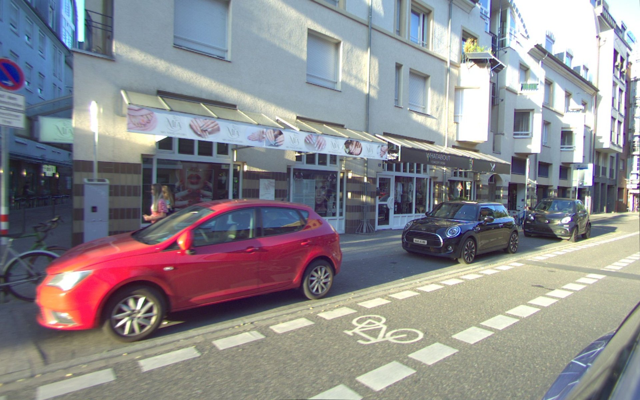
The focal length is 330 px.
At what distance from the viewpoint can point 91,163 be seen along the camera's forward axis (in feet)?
23.5

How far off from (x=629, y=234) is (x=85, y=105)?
20.3 m

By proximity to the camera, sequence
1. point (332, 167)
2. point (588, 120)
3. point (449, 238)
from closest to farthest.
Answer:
point (449, 238)
point (332, 167)
point (588, 120)

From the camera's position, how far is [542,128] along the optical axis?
863 inches

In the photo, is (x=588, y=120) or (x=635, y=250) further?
(x=588, y=120)

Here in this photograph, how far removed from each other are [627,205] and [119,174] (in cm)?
4902

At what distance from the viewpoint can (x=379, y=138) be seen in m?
12.6

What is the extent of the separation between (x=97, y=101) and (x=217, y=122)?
2.57 metres

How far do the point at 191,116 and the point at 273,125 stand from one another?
6.59 ft

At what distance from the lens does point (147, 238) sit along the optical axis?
13.4ft

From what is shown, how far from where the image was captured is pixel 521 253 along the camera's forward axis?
29.6 ft

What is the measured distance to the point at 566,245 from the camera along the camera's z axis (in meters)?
10.9

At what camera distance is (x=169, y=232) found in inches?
158

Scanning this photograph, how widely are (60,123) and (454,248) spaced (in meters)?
9.92

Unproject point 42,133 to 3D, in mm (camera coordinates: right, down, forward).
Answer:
(-6661, -1472, 8054)

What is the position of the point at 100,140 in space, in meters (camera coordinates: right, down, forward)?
(-4.73, -1.17, 7.28)

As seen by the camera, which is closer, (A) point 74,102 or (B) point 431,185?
(A) point 74,102

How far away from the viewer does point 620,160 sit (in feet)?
112

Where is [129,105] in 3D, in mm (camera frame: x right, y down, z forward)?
(-3632, -1711, 6457)

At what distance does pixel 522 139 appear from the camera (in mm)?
19574

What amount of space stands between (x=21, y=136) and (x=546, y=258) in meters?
12.9

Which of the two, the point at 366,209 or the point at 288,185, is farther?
the point at 366,209

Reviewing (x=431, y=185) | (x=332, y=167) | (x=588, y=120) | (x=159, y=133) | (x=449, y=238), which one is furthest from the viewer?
(x=588, y=120)
